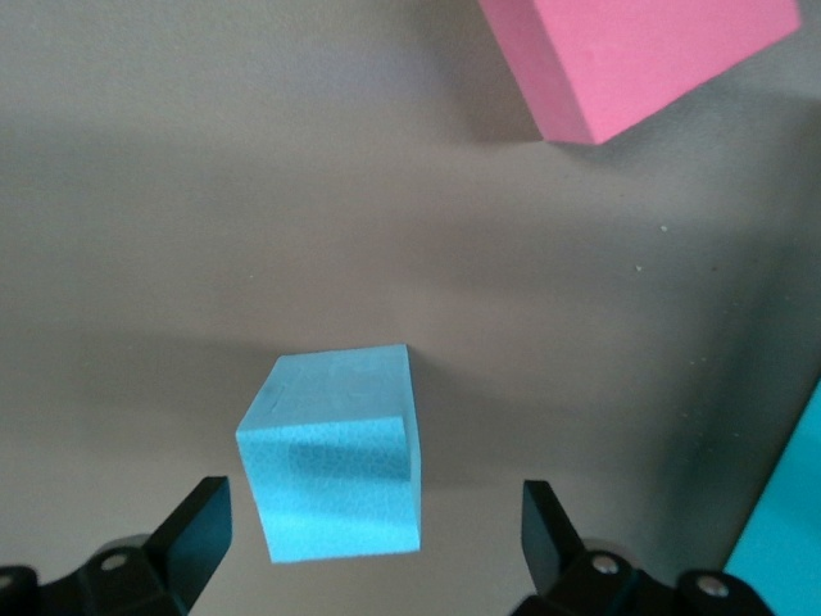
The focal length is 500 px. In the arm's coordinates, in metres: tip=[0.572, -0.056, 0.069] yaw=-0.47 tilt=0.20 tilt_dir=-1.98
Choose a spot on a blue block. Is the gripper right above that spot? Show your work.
Blue block: at (776, 555)
Spot straight below the gripper: (382, 473)
Offset right in the image ~ 0.186 m
Offset up in the image ~ -0.078 m
Image right, in the arm's axes = (cos(yaw), sin(yaw)) = (cos(-0.47), sin(-0.47)) = (0.892, -0.453)
Image up, in the arm's axes = (-sin(yaw), cos(yaw)) = (0.453, 0.892)
Move = offset right * image right + offset up * image up = 0.186 * (0.892, -0.453) + (-0.078) * (0.453, 0.892) = (0.131, -0.154) m
Goal = tip + move = (0.572, -0.056) + (0.131, -0.154) = (0.703, -0.210) m
Length of the move = sqrt(0.131**2 + (-0.154)**2) = 0.202 m
Lined up (within 0.02 m)? 0.202 >= 0.02, so no
